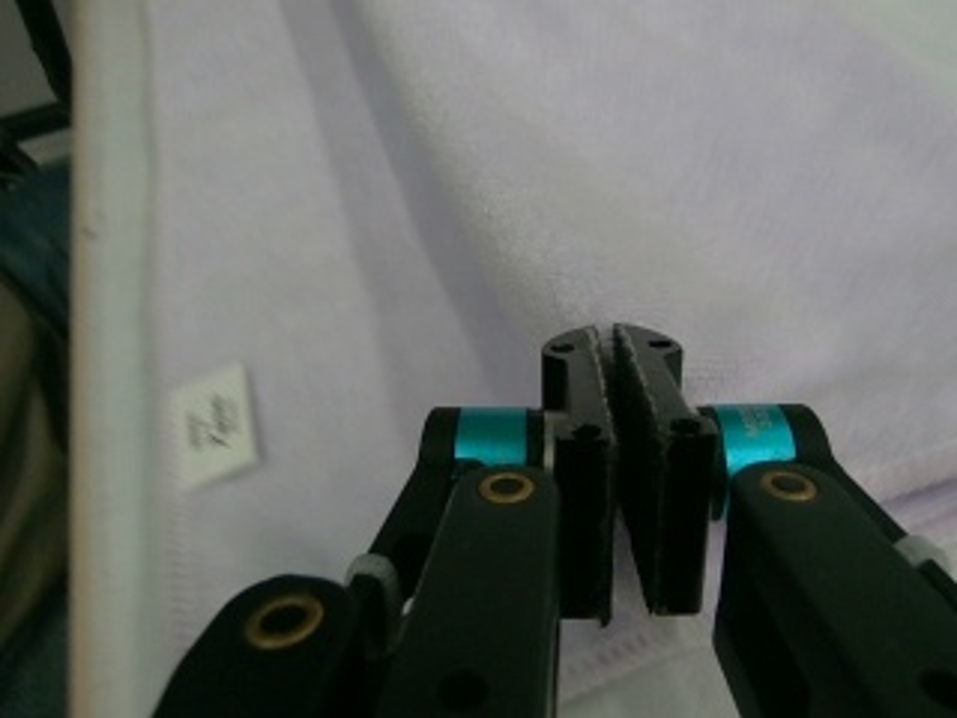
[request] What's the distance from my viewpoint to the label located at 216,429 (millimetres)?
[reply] 161 mm
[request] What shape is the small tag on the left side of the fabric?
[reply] It is roughly rectangular.
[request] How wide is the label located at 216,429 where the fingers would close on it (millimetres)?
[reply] 20 mm
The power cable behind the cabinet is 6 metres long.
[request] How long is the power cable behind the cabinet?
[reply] 6 metres
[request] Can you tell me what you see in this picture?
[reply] I see my black gripper with teal bands over a pale lilac cloth that has a small white tag with dark writing on it.
